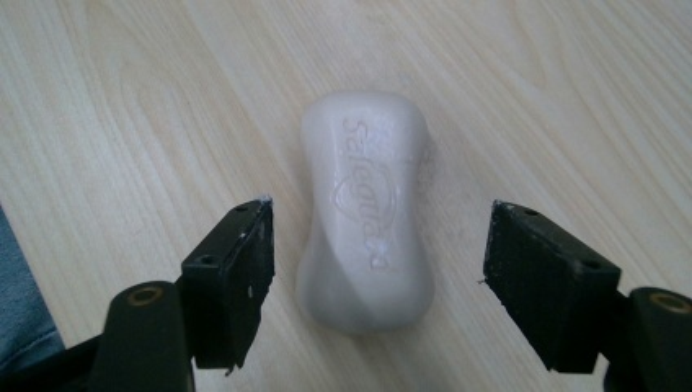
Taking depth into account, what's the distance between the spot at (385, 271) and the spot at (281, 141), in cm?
approximately 7.7 cm
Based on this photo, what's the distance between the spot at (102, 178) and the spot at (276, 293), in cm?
approximately 9.0 cm
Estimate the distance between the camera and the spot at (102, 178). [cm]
approximately 15.2 cm
